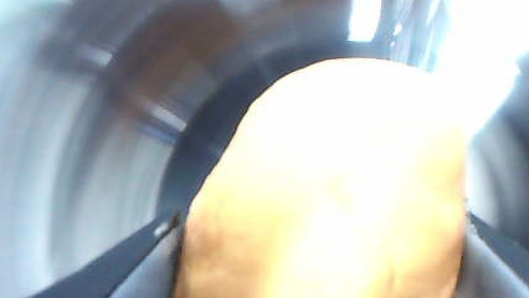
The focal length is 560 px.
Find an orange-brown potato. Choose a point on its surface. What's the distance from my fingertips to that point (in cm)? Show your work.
Where the fingertips would meet: pixel (316, 223), depth: about 13.4 cm
Orange-brown potato: pixel (322, 246), depth: about 9.4 cm
Forward = object depth - fingertip depth = 9.4 - 13.4 = -4.0 cm
Right of the fingertips: about 0.1 cm
Down from the fingertips: about -0.4 cm
Straight-line distance = sqrt(forward^2 + right^2 + down^2) = sqrt((-4.0)^2 + 0.1^2 + (-0.4)^2) = 4.0 cm
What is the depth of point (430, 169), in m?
0.11
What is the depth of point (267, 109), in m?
0.11
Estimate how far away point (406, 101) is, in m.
0.11
